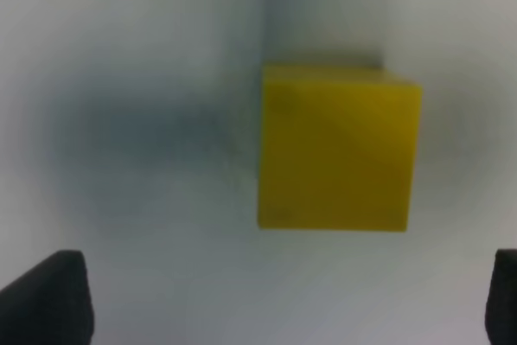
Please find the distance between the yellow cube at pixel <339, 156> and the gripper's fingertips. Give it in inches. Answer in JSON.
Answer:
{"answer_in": 1.2}
